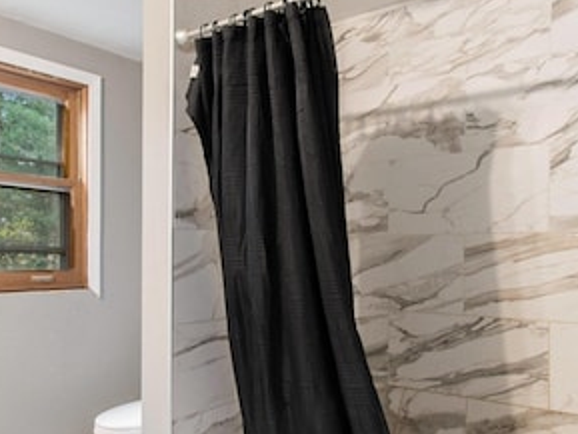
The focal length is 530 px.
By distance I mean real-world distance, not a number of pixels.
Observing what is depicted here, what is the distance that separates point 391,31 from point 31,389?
2.23 metres

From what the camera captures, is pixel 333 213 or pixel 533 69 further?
pixel 533 69

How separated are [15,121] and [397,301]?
1921 millimetres

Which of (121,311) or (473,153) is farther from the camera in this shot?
(121,311)

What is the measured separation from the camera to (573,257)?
1.76 metres

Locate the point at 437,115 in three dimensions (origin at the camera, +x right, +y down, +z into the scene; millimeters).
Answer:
(568, -390, 2071)

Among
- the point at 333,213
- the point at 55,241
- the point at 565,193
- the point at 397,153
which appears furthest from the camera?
the point at 55,241

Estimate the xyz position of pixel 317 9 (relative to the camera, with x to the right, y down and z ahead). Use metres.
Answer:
(0.08, -0.59, 1.52)

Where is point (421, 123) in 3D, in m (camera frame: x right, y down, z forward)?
(0.52, -0.37, 2.11)

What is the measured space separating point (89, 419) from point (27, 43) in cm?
182

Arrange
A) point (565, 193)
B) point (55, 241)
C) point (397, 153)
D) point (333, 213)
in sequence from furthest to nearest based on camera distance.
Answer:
point (55, 241), point (397, 153), point (565, 193), point (333, 213)

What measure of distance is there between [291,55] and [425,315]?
1131mm

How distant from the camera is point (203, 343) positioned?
171 cm

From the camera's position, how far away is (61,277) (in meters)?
2.55

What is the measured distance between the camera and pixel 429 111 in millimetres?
2094

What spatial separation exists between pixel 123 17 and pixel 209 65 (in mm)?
967

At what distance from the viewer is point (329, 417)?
1.46 m

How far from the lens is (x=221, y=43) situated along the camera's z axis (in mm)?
1586

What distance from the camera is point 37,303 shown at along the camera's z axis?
7.92 ft

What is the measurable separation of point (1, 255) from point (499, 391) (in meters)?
2.16

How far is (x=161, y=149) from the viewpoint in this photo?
5.57 feet

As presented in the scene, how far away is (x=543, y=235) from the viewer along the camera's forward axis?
1814mm

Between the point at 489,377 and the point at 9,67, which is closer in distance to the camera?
the point at 489,377
